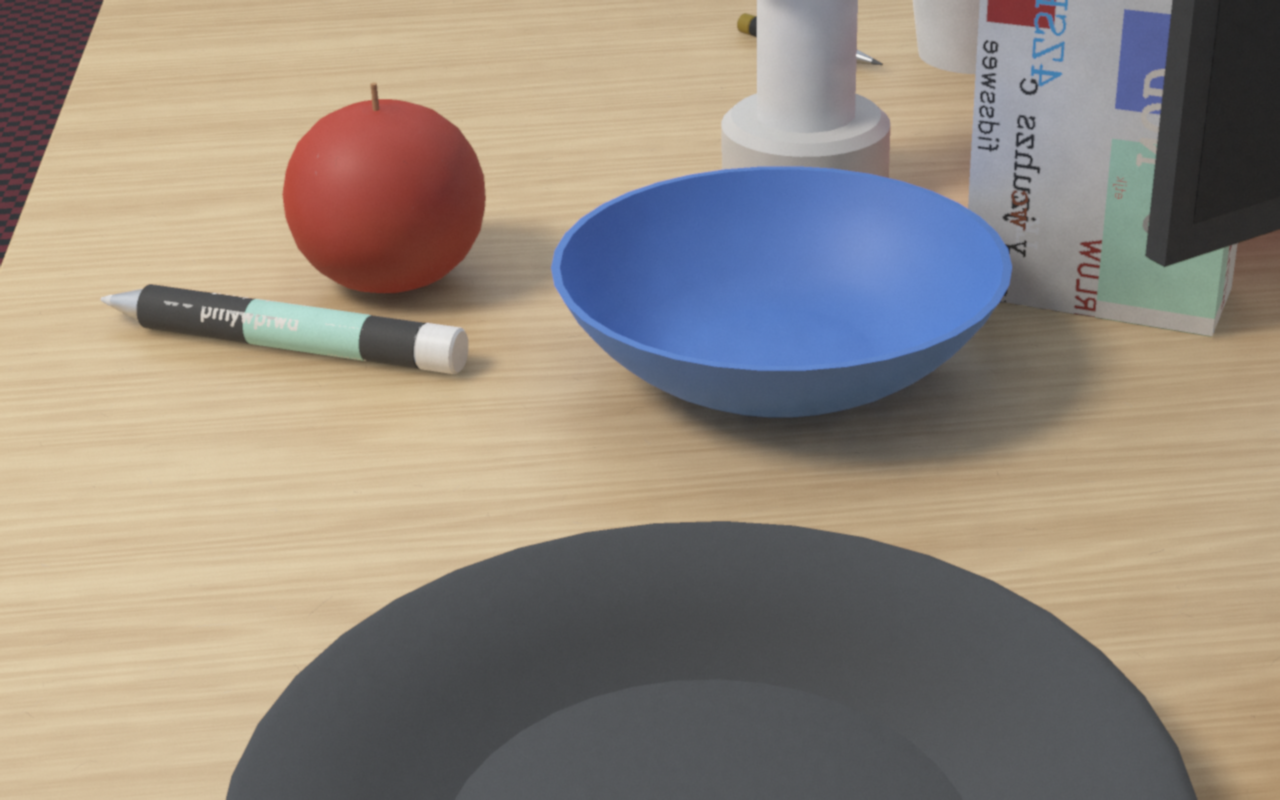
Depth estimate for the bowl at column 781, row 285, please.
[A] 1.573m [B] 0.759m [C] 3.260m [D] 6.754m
B

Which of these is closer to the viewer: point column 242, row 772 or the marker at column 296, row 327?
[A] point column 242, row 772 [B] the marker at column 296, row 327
A

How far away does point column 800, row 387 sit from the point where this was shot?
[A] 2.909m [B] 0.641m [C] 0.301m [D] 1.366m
B

